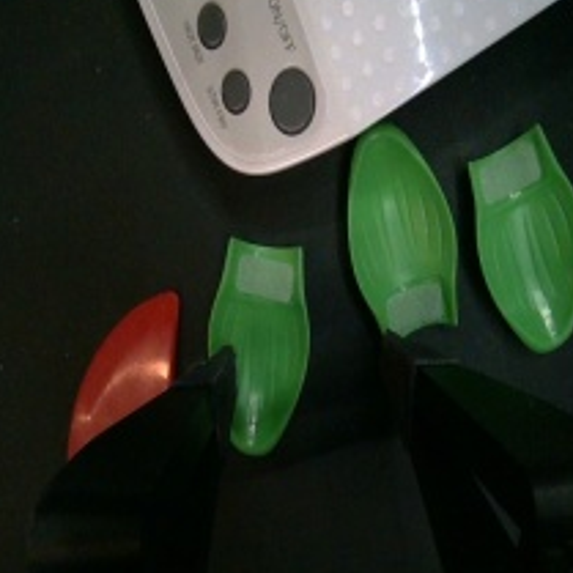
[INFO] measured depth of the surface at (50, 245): 0.145 meters.
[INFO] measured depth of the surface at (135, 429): 0.092 meters.
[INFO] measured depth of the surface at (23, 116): 0.143 meters.
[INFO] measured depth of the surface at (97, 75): 0.143 meters.
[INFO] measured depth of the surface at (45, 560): 0.069 meters.
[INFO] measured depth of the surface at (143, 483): 0.074 meters.
